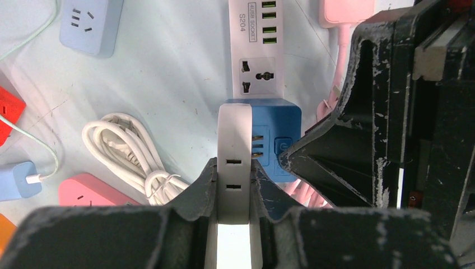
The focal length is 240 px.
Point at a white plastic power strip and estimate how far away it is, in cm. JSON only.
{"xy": [256, 19], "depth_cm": 21.9}
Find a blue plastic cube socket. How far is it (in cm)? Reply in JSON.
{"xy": [15, 189], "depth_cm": 27.7}
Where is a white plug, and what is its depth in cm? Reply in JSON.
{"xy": [91, 17], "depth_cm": 23.3}
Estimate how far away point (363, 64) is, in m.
0.08
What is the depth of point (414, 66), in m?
0.07
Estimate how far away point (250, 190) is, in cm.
9.8
